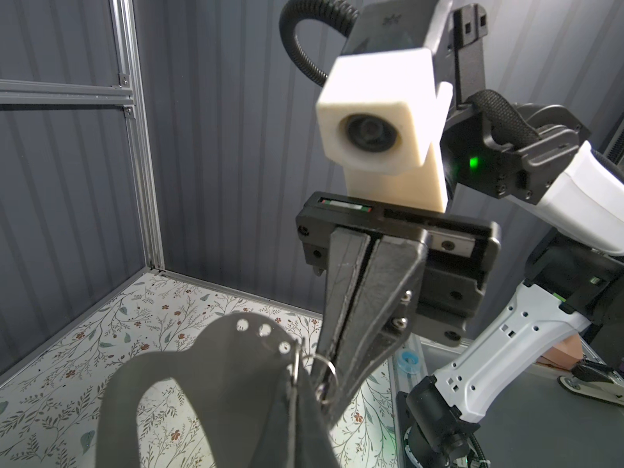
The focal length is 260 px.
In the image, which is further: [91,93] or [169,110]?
[169,110]

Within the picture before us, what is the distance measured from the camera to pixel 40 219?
0.478 meters

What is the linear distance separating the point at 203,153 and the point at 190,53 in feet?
0.674

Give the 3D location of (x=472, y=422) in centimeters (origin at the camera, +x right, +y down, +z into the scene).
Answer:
(22.7, 25.3, 39.6)

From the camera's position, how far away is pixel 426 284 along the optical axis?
0.148 meters

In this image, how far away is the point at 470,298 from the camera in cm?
13.8

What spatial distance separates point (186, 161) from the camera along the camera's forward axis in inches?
26.54

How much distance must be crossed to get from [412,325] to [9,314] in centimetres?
70.8

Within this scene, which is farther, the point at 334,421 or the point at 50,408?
the point at 50,408

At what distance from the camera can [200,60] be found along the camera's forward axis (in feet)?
1.873

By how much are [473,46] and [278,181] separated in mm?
514

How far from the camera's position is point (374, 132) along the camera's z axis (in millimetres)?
89

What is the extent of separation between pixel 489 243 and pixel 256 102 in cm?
58.1

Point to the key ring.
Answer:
[332, 368]

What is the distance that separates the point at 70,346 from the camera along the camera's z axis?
1.686ft

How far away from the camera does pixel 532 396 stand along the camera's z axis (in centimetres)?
62.4

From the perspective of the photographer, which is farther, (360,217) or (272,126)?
(272,126)

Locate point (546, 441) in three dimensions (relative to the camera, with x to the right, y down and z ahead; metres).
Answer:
(0.449, 0.373, 0.543)
